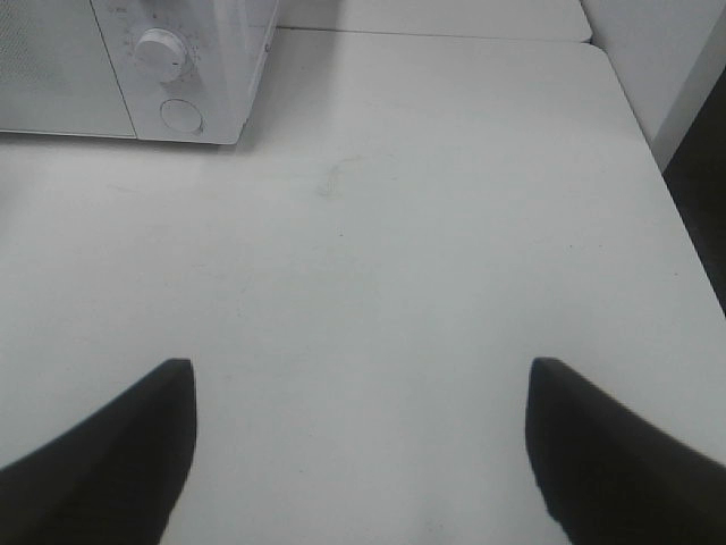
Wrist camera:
The spot at pixel (307, 425) and the spot at pixel (278, 252): which is further from the camera?

The spot at pixel (278, 252).

I'd like the distance from the camera to the spot at pixel (542, 345).

Roughly 0.411 m.

What's the depth of the spot at pixel (631, 358) in this frame?

Roughly 0.407 m.

